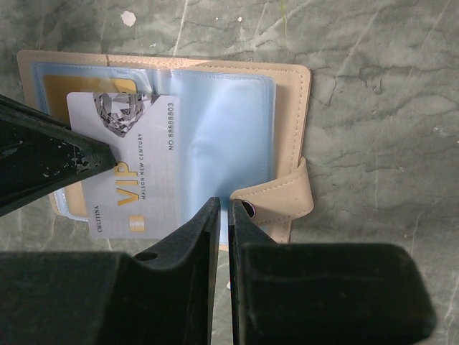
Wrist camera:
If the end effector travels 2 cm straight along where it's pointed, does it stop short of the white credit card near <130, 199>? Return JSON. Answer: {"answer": false}
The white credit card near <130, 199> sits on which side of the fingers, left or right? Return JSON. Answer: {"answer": "left"}
